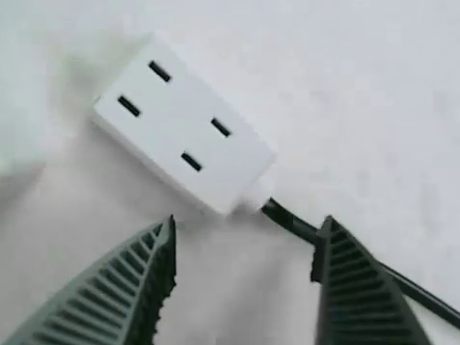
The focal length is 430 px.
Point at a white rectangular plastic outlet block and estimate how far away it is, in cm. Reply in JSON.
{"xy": [181, 139], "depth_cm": 12.0}
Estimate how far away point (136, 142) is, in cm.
11.9
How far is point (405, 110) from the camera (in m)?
0.149
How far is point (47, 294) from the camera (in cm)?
13.6
